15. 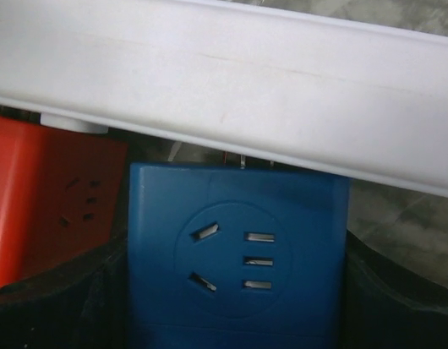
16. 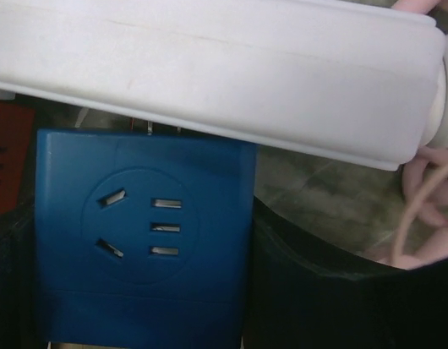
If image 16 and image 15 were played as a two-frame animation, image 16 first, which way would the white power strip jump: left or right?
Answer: right
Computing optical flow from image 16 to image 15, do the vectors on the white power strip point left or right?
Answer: right
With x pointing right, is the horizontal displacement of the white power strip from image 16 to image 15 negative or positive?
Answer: positive
